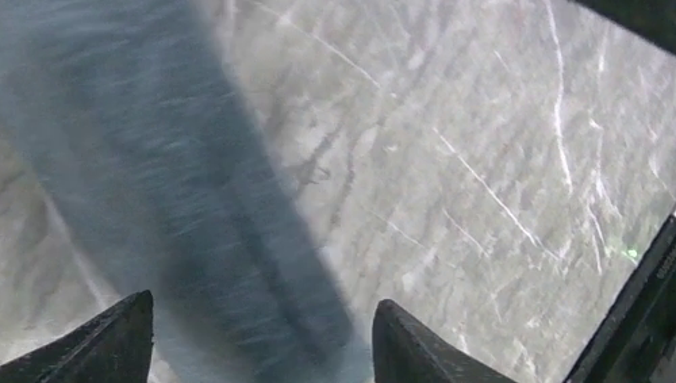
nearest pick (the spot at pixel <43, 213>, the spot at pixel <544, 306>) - the spot at pixel <43, 213>
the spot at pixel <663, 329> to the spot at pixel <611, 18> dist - 32.0 cm
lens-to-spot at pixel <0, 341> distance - 16.6 cm
